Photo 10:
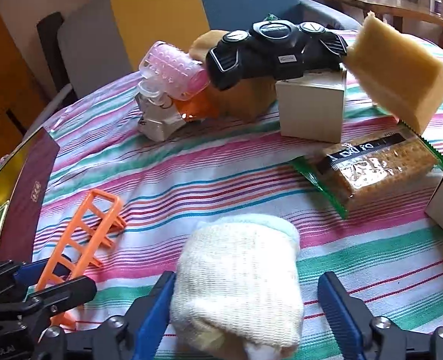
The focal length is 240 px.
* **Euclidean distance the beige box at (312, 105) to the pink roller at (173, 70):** 122mm.
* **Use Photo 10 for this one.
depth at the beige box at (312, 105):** 157mm.
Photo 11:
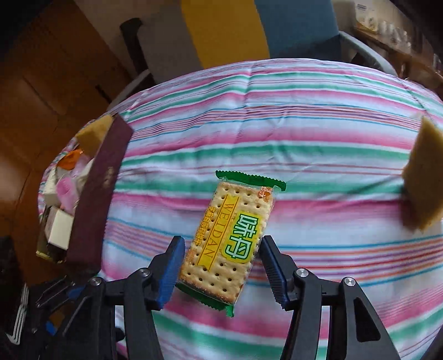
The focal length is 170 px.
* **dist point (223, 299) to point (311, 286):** 61mm.
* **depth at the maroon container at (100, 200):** 188mm.
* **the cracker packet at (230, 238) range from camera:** 117mm.
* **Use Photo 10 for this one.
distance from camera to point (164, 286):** 95mm.
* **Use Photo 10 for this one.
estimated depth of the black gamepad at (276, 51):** 150mm.
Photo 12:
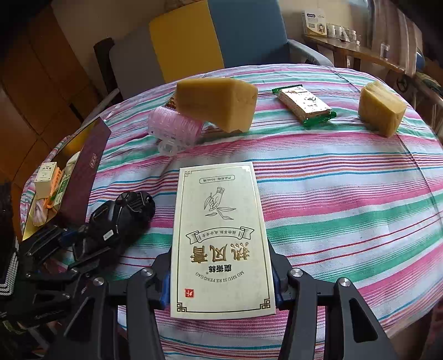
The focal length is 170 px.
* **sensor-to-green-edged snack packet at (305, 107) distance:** 186mm.
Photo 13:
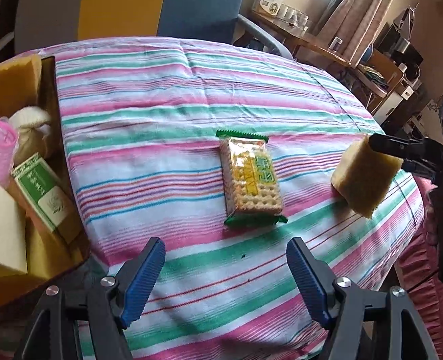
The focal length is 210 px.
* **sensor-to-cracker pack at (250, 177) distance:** 183mm.
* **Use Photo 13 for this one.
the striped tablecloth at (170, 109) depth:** 238mm.
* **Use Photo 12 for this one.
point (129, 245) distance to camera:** 153mm.
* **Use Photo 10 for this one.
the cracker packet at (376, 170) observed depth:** 124mm.
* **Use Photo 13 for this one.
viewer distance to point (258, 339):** 119mm.
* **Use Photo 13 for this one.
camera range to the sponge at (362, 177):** 182mm.
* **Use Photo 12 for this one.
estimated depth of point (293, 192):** 143mm.
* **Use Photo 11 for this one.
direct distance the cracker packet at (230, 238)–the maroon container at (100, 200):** 186mm.
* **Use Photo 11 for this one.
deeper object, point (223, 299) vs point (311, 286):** Point (223, 299).
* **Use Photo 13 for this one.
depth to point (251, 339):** 118mm.
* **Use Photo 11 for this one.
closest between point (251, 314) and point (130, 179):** Point (251, 314).
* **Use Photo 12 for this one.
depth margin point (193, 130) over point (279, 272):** 105mm.
